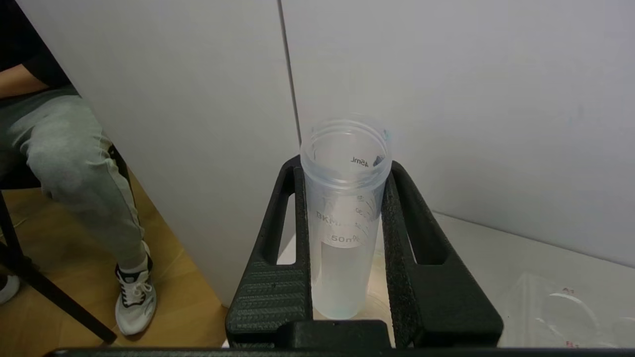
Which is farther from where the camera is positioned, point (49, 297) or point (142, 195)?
point (142, 195)

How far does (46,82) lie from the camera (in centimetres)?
89.3

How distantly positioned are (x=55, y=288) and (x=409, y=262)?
113.6 cm

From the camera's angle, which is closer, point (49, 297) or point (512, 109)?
point (512, 109)

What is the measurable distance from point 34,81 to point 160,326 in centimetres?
81.9

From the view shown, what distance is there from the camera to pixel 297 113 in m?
0.363

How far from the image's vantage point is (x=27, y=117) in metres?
0.853

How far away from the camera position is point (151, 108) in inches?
20.04

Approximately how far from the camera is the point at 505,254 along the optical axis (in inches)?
12.33

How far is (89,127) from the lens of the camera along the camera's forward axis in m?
0.817

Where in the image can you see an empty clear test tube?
(345, 212)

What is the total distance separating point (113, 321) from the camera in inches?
41.88

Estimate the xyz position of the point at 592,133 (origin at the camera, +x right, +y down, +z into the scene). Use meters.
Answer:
(0.204, -0.031, 0.232)

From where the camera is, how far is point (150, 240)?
1302mm

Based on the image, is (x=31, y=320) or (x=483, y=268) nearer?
(x=483, y=268)

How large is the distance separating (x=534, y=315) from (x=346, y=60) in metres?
0.246

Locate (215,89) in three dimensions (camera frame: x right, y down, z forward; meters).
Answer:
(-0.125, -0.110, 0.404)

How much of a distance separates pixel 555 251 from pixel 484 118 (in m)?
0.160
